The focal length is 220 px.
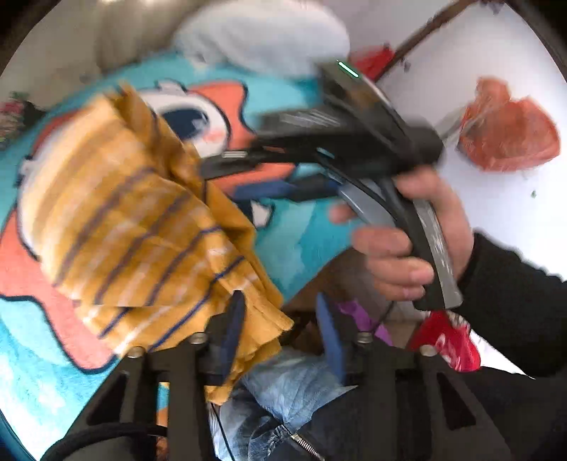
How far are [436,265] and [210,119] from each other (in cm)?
35.2

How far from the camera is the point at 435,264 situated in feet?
0.37

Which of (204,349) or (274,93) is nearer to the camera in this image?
(204,349)

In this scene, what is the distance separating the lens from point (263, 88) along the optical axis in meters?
0.37

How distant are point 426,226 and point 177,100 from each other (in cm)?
38.5

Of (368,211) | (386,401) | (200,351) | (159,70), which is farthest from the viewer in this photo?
(159,70)

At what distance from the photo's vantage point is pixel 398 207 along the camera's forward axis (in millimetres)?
116

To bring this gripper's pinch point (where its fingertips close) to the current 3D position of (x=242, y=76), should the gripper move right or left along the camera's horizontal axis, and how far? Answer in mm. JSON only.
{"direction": "left", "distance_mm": 83}

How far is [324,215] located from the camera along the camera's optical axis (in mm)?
346

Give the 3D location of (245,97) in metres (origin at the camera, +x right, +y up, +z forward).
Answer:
(-0.070, 0.263, 0.342)

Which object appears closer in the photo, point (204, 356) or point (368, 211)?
point (204, 356)

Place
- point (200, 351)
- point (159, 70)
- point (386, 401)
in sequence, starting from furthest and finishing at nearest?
1. point (159, 70)
2. point (200, 351)
3. point (386, 401)

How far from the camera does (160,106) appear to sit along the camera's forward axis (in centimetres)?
26.5

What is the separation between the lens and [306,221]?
1.079ft

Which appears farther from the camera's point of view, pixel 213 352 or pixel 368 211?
pixel 368 211

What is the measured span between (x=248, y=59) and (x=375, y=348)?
47.9cm

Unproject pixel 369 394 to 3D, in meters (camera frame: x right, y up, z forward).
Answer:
(0.026, -0.046, 0.048)

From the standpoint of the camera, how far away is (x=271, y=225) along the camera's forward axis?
0.990ft

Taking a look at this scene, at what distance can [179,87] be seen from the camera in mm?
289

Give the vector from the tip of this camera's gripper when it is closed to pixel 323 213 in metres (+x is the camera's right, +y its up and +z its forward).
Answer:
(0.067, 0.074, 0.215)

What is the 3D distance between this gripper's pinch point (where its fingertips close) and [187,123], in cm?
29.9

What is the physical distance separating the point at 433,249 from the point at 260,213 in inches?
8.97

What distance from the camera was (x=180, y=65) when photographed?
30.1 cm

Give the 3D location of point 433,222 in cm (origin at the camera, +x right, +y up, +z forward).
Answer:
(9.3, 0.9, 11.0)

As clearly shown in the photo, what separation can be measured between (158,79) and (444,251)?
0.48 meters

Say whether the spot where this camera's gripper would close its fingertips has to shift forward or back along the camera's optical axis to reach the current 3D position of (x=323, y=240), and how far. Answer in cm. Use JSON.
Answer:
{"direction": "forward", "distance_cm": 20.5}

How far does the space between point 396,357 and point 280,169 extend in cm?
30.9
